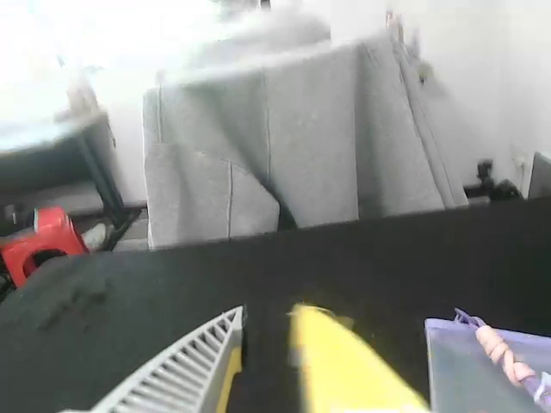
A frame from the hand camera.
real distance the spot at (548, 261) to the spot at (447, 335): 154 mm.
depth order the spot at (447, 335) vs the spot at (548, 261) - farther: The spot at (548, 261).
